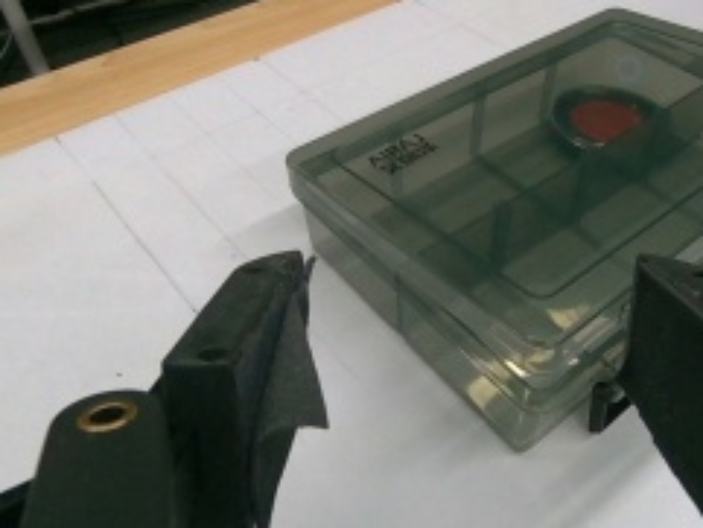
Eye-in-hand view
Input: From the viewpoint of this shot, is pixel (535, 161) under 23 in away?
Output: yep
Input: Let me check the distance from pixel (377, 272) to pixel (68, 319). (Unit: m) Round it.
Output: Somewhere around 0.13 m.
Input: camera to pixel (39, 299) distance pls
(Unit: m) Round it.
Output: 0.26 m, roughly.
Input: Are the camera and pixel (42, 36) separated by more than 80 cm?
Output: yep
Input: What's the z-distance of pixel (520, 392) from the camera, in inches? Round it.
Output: The depth is 7 in.
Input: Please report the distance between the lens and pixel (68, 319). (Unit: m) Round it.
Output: Looks like 0.25 m.
